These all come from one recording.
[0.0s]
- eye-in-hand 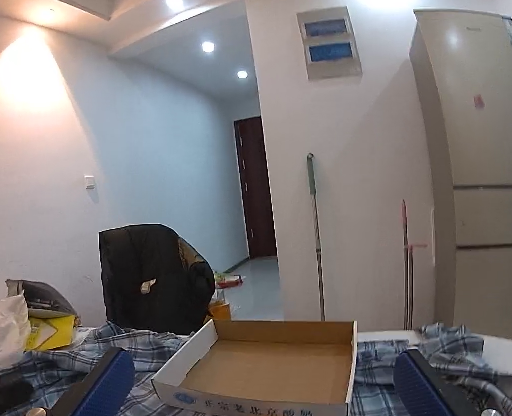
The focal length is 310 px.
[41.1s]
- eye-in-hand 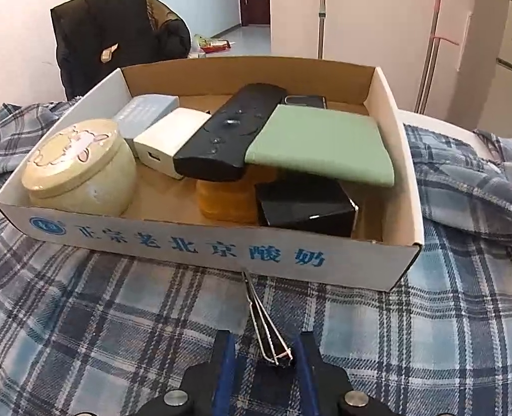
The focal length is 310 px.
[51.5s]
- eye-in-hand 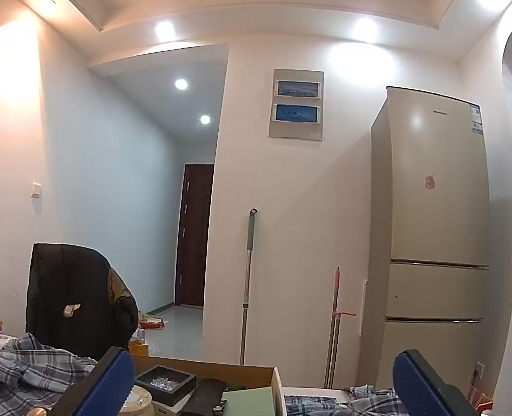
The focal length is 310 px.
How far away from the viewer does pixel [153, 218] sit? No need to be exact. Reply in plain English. 3.8 m.
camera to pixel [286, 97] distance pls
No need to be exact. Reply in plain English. About 1.9 m from the camera.
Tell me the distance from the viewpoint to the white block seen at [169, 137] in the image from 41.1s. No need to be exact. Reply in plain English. 0.2 m from the camera.
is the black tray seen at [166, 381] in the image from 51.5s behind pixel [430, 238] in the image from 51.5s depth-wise no
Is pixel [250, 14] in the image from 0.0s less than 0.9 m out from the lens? no
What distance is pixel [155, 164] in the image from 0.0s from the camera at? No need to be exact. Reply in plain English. The camera is 2.8 m from pixel [155, 164] in the image from 0.0s.
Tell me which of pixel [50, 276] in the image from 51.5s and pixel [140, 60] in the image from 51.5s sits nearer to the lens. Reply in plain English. Pixel [50, 276] in the image from 51.5s, it seems.
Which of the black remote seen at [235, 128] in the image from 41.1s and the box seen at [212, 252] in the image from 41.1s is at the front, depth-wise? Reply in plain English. Going with the box.
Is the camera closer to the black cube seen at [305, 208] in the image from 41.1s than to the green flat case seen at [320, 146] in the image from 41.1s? yes
